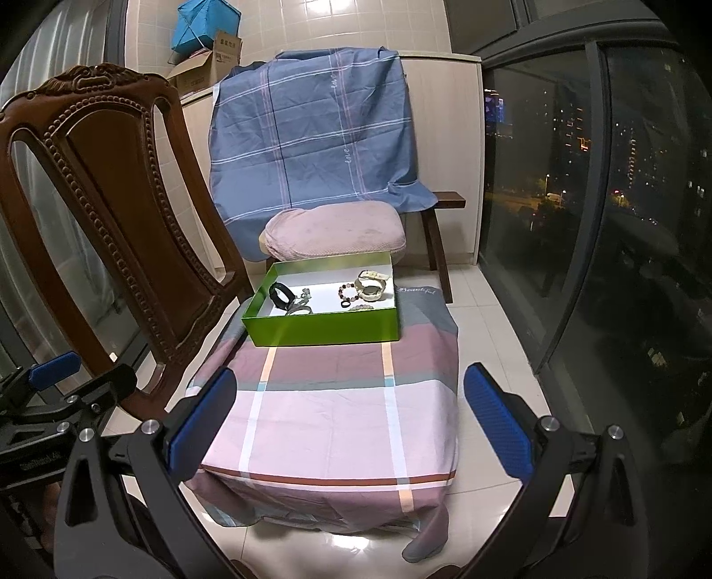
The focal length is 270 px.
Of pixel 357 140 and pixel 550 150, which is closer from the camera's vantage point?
pixel 550 150

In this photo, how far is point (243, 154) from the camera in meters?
1.09

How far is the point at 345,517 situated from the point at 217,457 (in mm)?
207

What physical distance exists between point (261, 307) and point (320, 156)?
2.804 ft

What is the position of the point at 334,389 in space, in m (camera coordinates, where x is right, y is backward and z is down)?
(-0.026, -0.401, 0.154)

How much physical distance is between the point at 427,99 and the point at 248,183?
2.937 feet

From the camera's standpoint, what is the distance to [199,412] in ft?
0.25

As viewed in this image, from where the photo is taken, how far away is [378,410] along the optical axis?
0.36m

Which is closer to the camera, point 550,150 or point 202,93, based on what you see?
point 550,150

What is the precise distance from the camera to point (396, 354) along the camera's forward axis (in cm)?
44.4

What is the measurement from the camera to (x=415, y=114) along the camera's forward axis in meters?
1.02

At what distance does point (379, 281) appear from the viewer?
0.56 metres

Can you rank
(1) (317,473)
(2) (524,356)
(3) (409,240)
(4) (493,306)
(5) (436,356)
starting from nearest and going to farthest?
(1) (317,473)
(5) (436,356)
(2) (524,356)
(4) (493,306)
(3) (409,240)

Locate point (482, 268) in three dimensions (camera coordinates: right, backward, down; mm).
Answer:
(716, -1382, -116)

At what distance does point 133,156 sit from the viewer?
0.996 feet

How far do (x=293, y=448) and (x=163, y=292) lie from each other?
1.021ft

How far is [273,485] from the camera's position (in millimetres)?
280
